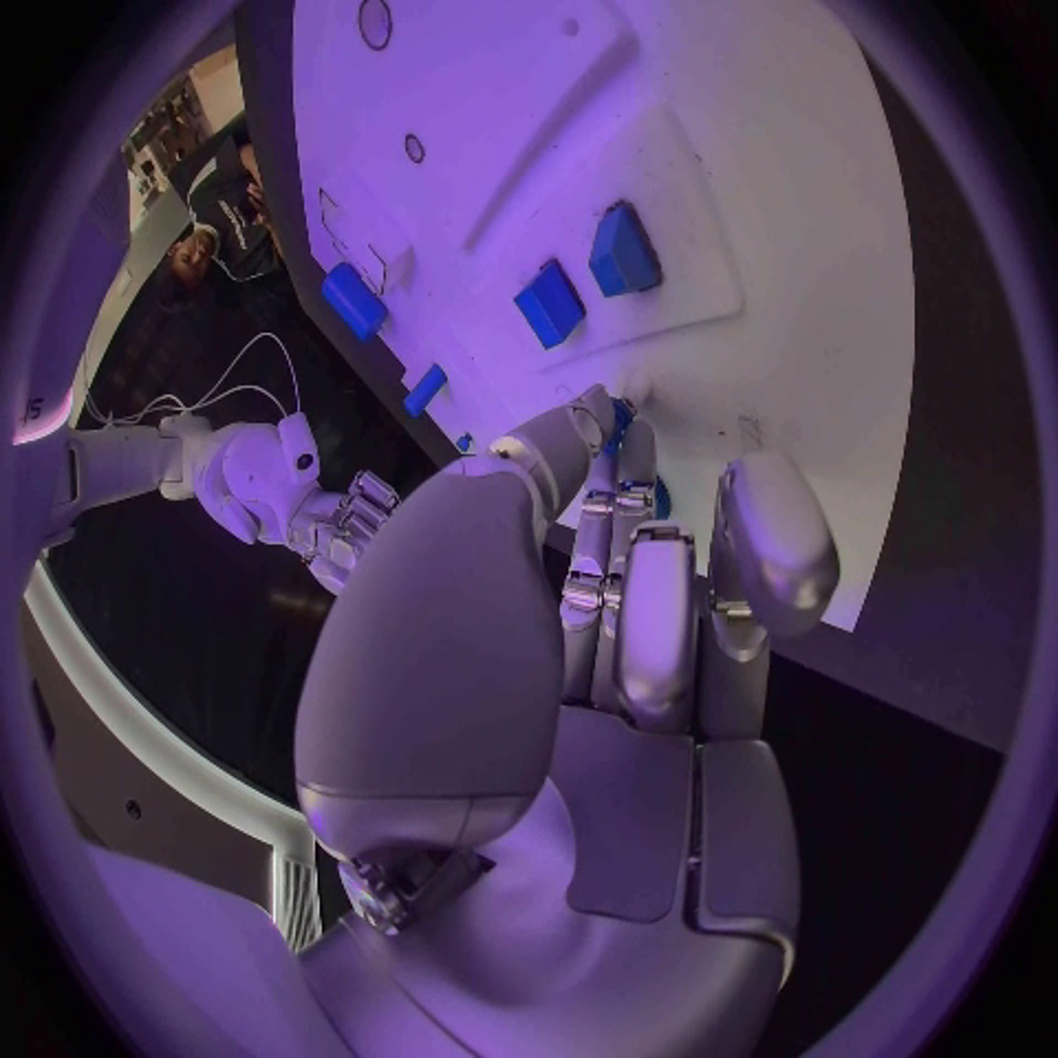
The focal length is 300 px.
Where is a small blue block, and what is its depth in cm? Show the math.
Position in the image: (549, 303)
Edge pixels: (534, 278), (568, 334)
Apparent span = √((568 - 534)² + (334 - 278)²) = 66 px
Physical span ≈ 2.1 cm
Depth = focal length · physical span / apparent span = 300 · 2.1 / 66 = 9.5 cm
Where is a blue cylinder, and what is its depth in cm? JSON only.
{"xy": [428, 386], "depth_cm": 21.7}
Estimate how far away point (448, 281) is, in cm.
15.2
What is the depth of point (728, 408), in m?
0.103
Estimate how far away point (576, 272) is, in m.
0.095
